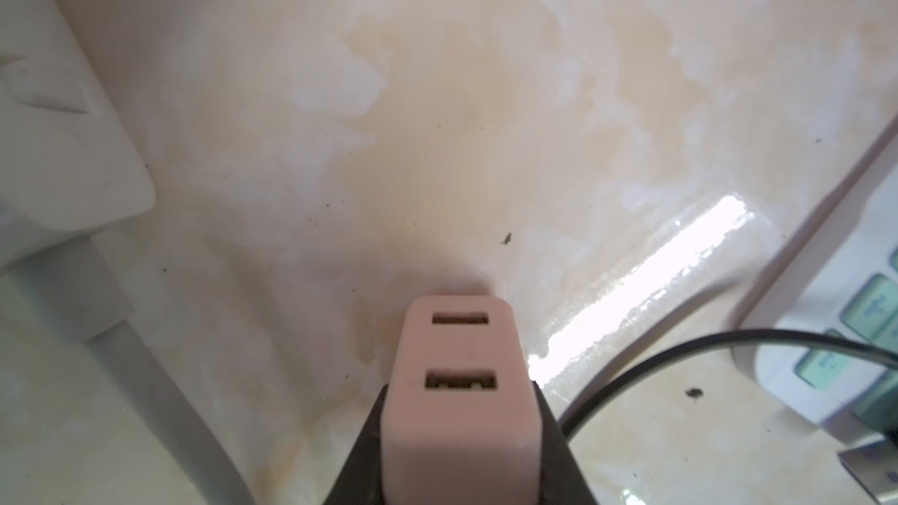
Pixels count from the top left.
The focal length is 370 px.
The arm's lateral step to align the jaws with the keyboard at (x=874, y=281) is 10.6 centimeters to the right.
Measured from the fingertips, the small pink charger block is 3.8 centimeters away.
Aligning the fingers with the keyboard, as seen in the wrist camera, takes a vertical move of 2.9 centimeters up.
